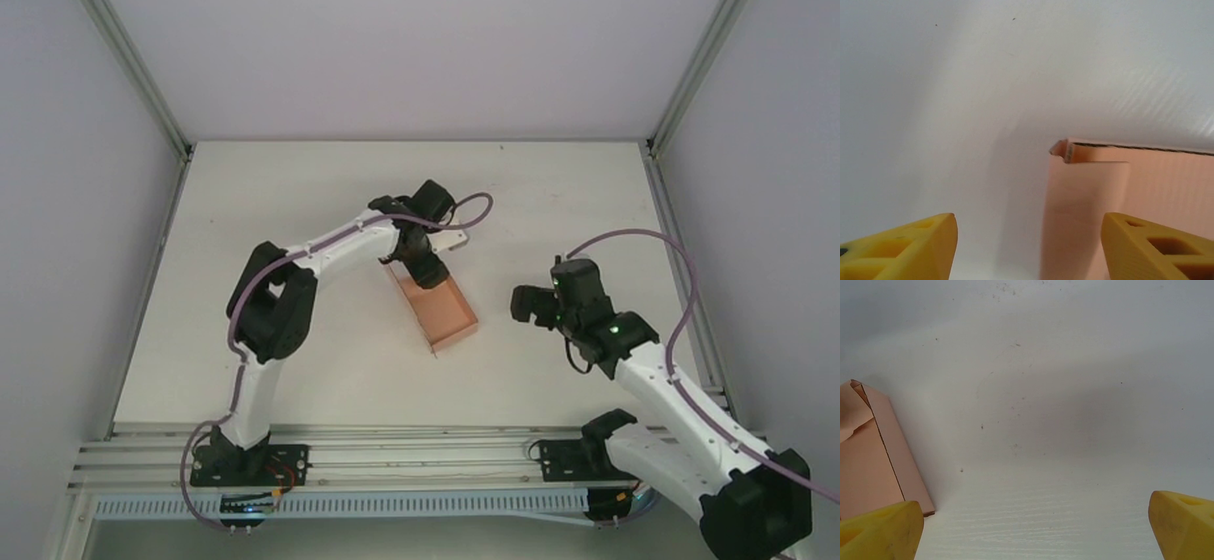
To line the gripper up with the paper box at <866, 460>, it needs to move 17.9 centimeters left.
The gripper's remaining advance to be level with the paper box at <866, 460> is 13.4 centimeters.
